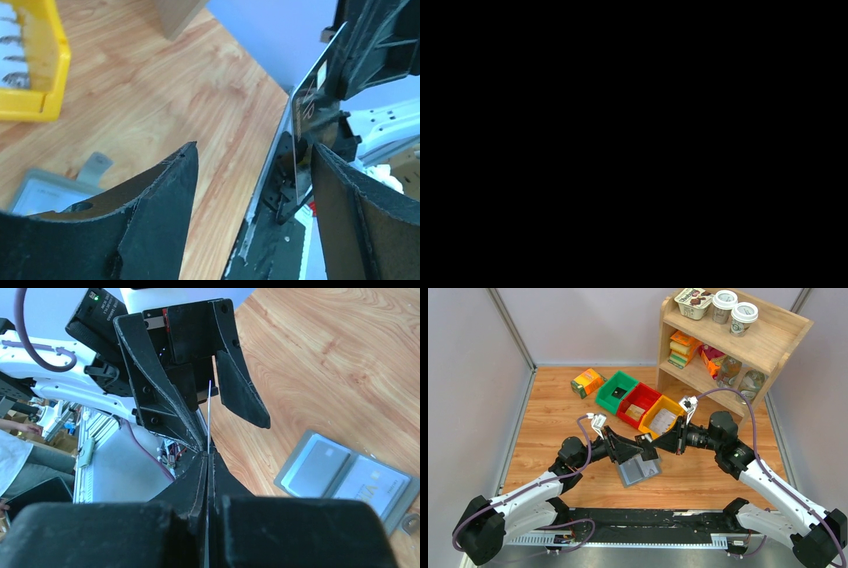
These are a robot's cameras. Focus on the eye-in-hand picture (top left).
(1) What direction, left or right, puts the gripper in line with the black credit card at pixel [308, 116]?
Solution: right
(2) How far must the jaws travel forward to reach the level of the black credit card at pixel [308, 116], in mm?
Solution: 19 millimetres
